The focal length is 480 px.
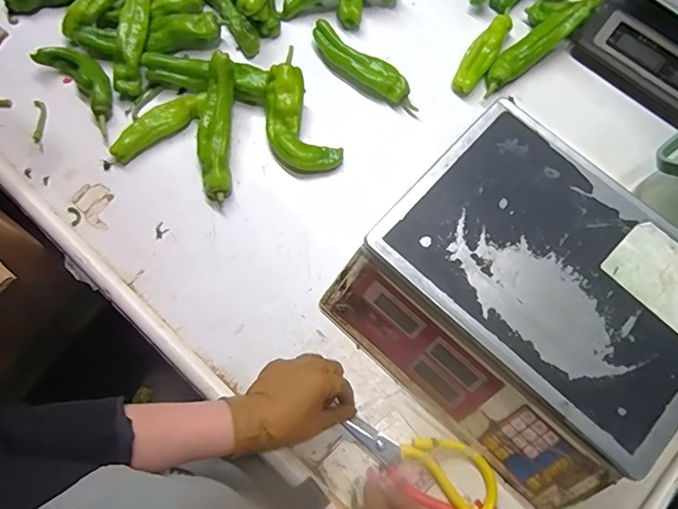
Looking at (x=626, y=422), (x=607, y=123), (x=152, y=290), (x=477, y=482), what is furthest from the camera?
(x=607, y=123)

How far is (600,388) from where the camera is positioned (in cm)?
45.1

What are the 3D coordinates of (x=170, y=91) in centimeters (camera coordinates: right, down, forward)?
(-22.4, -21.7, 64.3)

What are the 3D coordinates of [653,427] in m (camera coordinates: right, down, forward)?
(0.288, 0.159, 0.443)

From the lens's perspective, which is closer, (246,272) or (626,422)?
(626,422)

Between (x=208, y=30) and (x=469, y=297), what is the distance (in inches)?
19.12

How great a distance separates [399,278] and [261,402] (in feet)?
0.593

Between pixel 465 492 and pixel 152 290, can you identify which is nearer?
pixel 465 492

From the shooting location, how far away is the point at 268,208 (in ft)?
2.005

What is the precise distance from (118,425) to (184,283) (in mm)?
227

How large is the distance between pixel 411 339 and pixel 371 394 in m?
0.081

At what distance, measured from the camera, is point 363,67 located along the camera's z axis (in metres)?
0.633

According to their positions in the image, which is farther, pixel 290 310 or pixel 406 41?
pixel 406 41

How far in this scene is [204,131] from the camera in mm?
591

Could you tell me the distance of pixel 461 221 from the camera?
1.616 ft

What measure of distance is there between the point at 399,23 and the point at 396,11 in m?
0.019

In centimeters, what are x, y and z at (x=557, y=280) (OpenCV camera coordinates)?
(21.7, 2.6, 48.0)

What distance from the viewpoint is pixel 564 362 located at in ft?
1.500

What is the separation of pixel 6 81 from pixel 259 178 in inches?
13.86

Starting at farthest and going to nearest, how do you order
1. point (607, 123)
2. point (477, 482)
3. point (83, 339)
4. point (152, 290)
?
1. point (83, 339)
2. point (607, 123)
3. point (152, 290)
4. point (477, 482)

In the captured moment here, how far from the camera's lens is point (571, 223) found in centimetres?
49.3

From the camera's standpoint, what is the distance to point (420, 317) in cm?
50.1

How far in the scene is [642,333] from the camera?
1.521 feet
